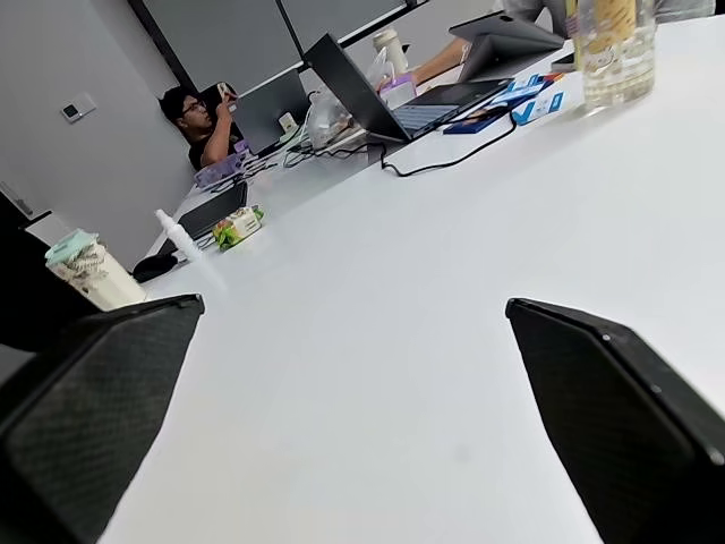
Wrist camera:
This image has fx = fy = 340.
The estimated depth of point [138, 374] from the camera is 7 centimetres.
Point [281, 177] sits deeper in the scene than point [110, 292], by 38 centimetres.
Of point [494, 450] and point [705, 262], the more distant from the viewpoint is point [705, 262].
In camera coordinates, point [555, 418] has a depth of 8 centimetres.
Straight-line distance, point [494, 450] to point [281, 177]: 90 centimetres.
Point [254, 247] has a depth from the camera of 61 centimetres.
